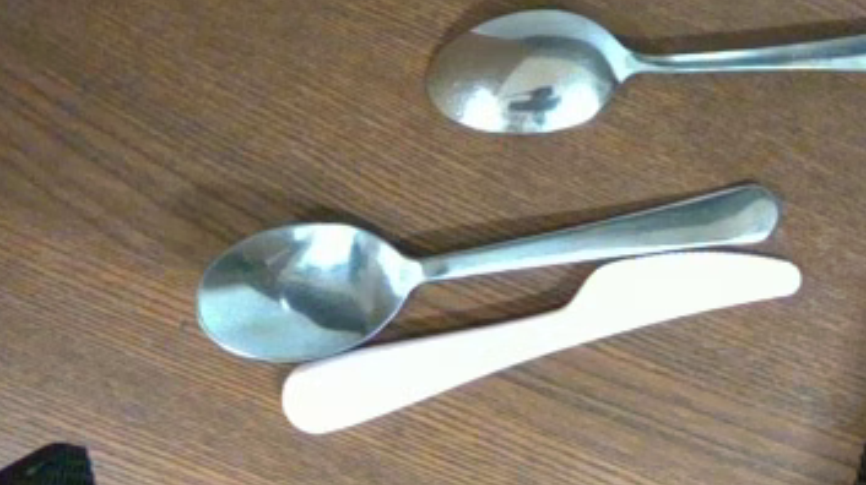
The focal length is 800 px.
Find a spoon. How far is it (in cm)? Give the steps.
Position in the image: (312, 282)
Endpoints: (200, 309), (778, 213)
Span in pixels = √((778 - 200)² + (309 - 213)²) = 586 px
Actual span ≈ 19.2 cm
Distance from the camera = focal length · actual span / span in pixels = 800 · 19.2 / 586 = 26.2 cm
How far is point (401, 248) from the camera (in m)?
0.264
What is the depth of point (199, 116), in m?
0.264
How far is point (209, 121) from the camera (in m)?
0.264
